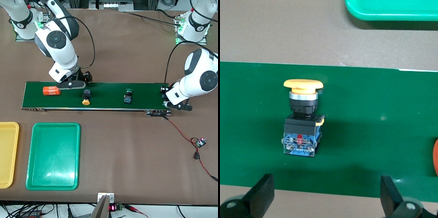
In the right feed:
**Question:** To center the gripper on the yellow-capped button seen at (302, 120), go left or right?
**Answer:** Left

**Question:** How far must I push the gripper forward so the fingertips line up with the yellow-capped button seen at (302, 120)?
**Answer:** 2.4 centimetres

